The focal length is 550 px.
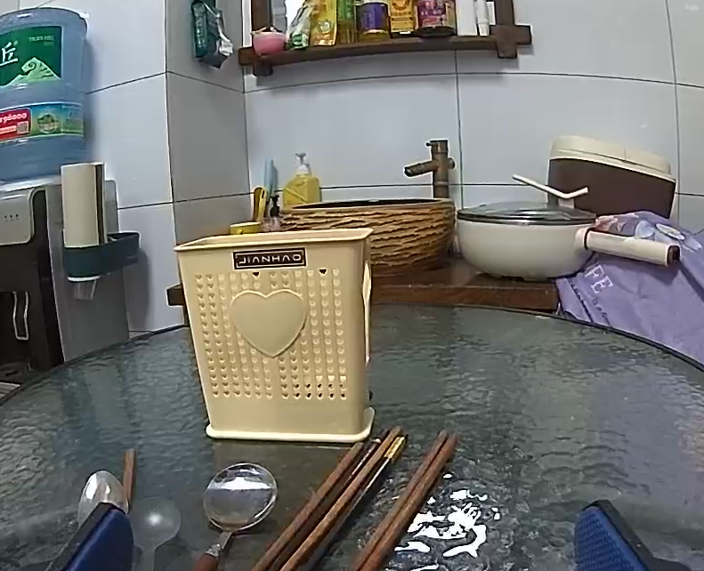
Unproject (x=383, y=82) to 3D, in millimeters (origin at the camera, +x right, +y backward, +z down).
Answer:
(82, -1397, -546)

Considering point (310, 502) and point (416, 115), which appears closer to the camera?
point (310, 502)

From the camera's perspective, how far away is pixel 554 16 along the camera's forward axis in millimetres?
1253

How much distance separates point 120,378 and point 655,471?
1.779 ft

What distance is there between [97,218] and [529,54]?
43.51 inches

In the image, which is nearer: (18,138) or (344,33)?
(18,138)

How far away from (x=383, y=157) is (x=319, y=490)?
1207mm

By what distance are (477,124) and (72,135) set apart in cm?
98.2

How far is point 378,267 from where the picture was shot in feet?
3.528

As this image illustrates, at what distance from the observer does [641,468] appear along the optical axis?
1.095 ft

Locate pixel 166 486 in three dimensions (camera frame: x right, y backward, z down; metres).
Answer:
(-0.131, -0.351, 0.138)

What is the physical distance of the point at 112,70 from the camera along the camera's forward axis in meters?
1.138

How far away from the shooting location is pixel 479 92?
1.344 metres

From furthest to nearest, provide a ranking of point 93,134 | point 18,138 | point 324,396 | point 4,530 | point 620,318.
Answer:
point 93,134, point 18,138, point 620,318, point 324,396, point 4,530

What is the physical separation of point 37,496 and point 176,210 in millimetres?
930

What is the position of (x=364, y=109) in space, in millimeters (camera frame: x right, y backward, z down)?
(33, -1423, -474)

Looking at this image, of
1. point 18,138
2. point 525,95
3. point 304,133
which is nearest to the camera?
point 18,138

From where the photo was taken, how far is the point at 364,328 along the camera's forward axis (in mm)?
396

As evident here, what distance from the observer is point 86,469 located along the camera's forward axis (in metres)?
0.372

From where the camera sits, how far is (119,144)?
46.00 inches

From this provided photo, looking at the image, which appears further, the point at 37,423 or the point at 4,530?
the point at 37,423

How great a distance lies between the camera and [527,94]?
131.4 centimetres

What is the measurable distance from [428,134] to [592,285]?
65.4 centimetres
